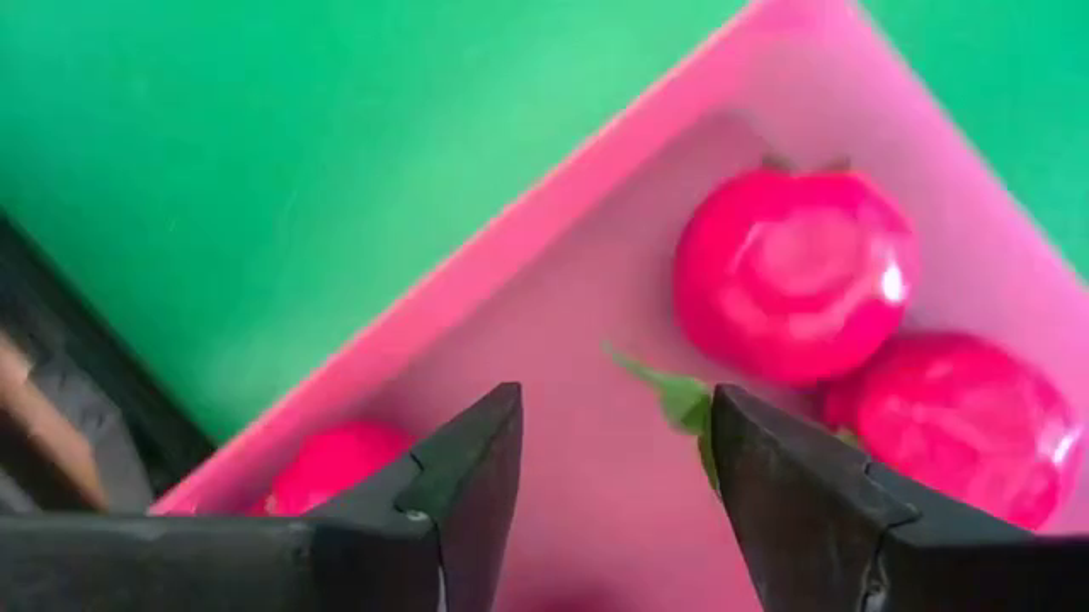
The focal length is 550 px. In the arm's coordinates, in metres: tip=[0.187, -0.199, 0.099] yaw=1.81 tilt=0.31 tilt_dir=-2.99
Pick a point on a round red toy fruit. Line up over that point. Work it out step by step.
Round red toy fruit: pixel (795, 247)
Going straight down, the gripper lands at: (569, 350)
Offset right in the image ≈ 0.061 m
Offset up in the image ≈ 0.036 m
Image right, in the arm's axes = (cos(yaw), sin(yaw)) = (cos(1.81), sin(1.81)) = (-0.237, 0.972)
Image up, in the arm's axes = (-sin(yaw), cos(yaw)) = (-0.972, -0.237)
Move = offset right * image right + offset up * image up = 0.061 * (-0.237, 0.972) + 0.036 * (-0.972, -0.237) = (-0.049, 0.051) m
Target = tip + move = (0.187, -0.199) + (-0.049, 0.051) = (0.138, -0.148) m
Length of the move = sqrt((-0.049)^2 + 0.051^2) = 0.071 m
Lined up already (within 0.02 m)? 0.071 >= 0.02, so no
